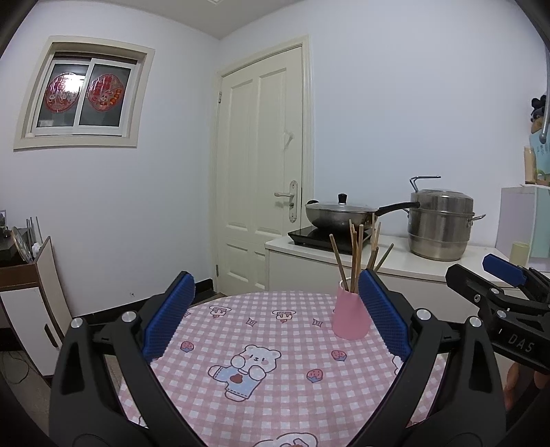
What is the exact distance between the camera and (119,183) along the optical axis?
3.873 ft

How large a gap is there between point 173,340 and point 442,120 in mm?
1324

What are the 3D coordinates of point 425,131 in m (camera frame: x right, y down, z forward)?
(0.743, -0.404, 0.819)

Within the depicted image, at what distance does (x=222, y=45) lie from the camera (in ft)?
5.405

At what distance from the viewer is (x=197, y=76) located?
1.548 m

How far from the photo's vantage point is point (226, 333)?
36.9 cm

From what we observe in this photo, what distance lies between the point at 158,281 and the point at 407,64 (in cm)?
228.2

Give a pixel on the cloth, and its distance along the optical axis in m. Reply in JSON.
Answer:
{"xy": [261, 378], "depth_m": 0.256}

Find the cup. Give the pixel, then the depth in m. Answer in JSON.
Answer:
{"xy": [350, 318], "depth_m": 0.347}

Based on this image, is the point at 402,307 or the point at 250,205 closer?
the point at 402,307

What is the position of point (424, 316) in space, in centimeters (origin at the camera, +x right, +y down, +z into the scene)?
(6.0, 4.3, 6.3)

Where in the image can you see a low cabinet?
(31, 292)

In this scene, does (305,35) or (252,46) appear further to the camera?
(252,46)

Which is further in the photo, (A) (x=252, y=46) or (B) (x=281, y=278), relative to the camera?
(A) (x=252, y=46)

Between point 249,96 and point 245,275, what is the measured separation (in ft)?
4.643

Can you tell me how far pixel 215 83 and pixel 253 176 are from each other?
1040 mm

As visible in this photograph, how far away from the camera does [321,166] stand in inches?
46.78

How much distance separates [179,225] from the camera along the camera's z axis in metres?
1.616

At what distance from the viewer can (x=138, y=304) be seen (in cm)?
129.8

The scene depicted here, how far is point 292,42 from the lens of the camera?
1.190 m
